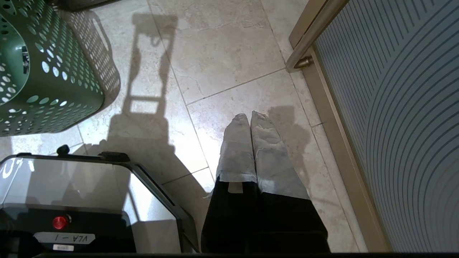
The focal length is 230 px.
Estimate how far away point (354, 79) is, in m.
0.459
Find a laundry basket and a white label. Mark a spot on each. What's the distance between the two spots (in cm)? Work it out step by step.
Laundry basket: pixel (51, 94), depth ~ 44.7 cm
White label: pixel (59, 247), depth ~ 43.2 cm
Gap across the image ~ 29.3 cm
Depth gap = 44.7 - 43.2 = 1.5 cm
Straight-line distance = sqrt(gap across the image**2 + depth gap**2) = sqrt(29.3**2 + 1.5**2) = 29.3 cm
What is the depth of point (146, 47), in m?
0.677
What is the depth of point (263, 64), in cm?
67.4
